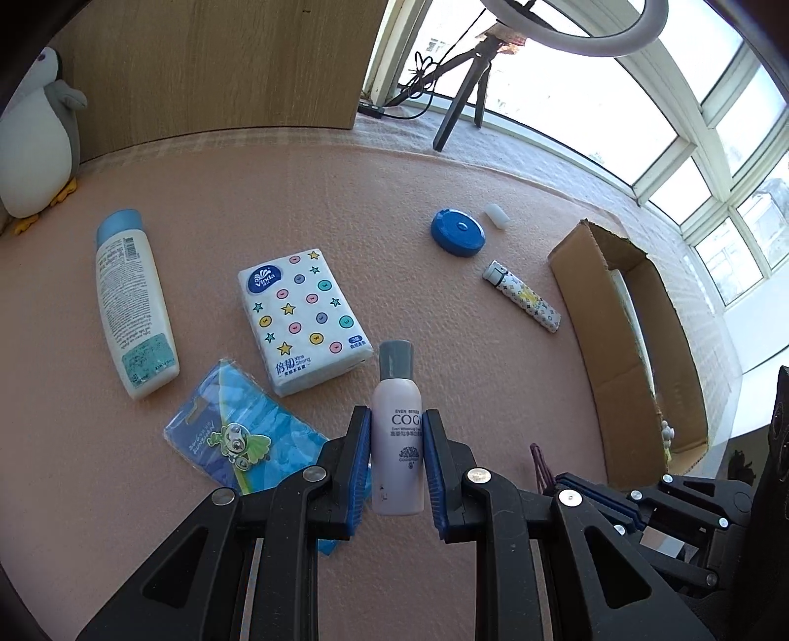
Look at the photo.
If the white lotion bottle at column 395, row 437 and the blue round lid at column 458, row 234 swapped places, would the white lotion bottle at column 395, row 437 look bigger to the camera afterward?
no

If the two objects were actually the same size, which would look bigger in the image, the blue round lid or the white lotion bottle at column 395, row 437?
the white lotion bottle

